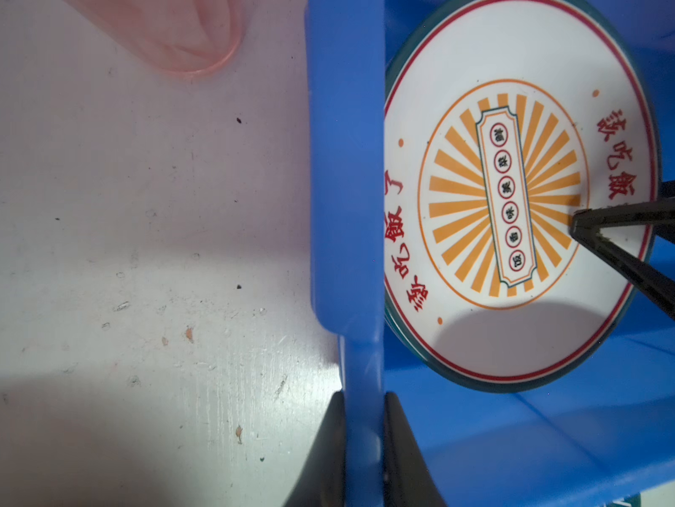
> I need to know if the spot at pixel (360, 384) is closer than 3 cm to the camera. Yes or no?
no
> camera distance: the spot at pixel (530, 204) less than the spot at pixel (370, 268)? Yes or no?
no
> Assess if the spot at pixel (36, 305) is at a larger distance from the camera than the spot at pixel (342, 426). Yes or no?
yes
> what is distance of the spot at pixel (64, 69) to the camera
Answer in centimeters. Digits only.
14.4
